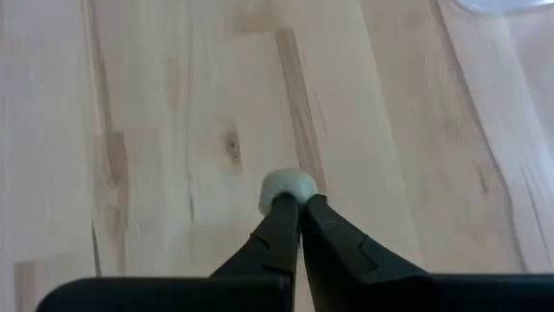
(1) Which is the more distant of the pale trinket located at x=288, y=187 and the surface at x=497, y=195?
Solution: The surface at x=497, y=195
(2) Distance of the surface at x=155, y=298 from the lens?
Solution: About 1.3 inches
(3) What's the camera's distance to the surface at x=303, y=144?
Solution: About 7.1 inches
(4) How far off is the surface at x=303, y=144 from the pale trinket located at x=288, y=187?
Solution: About 3.1 inches
